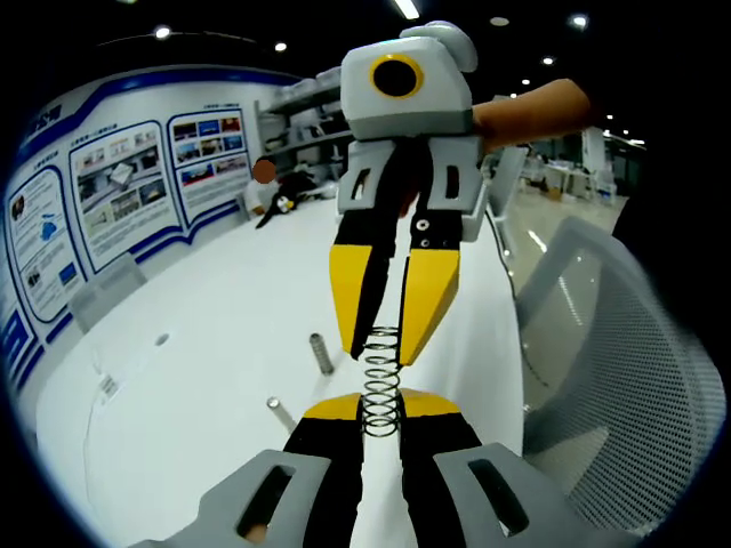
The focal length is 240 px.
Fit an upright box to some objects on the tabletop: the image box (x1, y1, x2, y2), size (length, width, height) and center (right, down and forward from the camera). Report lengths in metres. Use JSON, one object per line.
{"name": "metal cylinder", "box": [310, 333, 335, 376], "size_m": [0.015, 0.008, 0.057], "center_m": [-0.049, 0.094, 0.256]}

